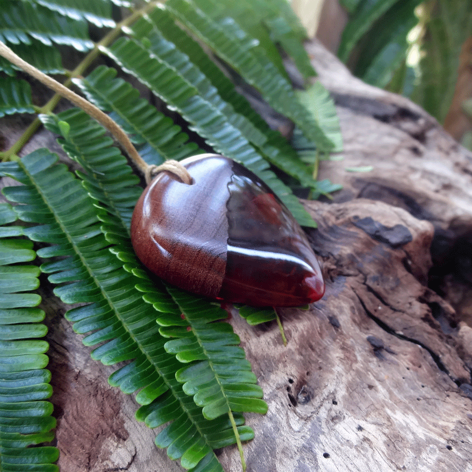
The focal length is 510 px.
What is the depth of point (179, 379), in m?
0.101
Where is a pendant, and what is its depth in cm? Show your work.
Position in the image: (224, 237)
Opposite edges: (142, 195), (323, 286)
Size in the image = sqrt((323 - 142)^2 + (286 - 195)^2) = 203 px
True size ≈ 4.5 cm
Distance from the camera = focal length * true size / size in the image = 510 * 4.5 / 203 = 11.3 cm
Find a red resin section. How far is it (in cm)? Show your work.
Position in the image: (266, 249)
Opposite edges: (234, 162), (287, 306)
Size in the image = sqrt((287 - 234)^2 + (306 - 162)^2) = 153 px
True size ≈ 3.4 cm
Distance from the camera = focal length * true size / size in the image = 510 * 3.4 / 153 = 11.3 cm
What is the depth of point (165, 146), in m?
0.138
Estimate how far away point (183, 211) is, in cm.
11.4
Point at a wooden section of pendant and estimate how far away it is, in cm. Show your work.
Position in the image: (185, 226)
Opposite edges: (177, 286), (195, 157)
Size in the image = sqrt((195 - 177)^2 + (286 - 157)^2) = 130 px
True size ≈ 2.9 cm
Distance from the camera = focal length * true size / size in the image = 510 * 2.9 / 130 = 11.4 cm
